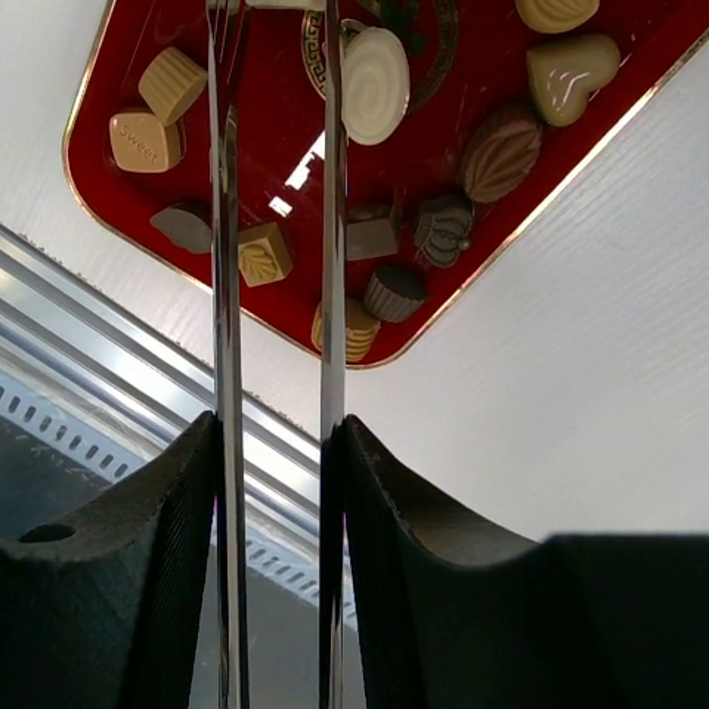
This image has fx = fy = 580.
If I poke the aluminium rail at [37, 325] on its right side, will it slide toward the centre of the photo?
no
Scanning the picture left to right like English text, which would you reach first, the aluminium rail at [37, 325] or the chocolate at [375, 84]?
the aluminium rail
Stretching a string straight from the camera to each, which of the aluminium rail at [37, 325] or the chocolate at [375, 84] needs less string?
the chocolate
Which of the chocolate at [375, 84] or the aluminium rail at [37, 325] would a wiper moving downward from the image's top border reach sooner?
the chocolate
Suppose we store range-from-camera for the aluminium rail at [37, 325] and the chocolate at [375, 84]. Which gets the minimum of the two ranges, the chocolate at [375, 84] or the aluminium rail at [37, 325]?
the chocolate
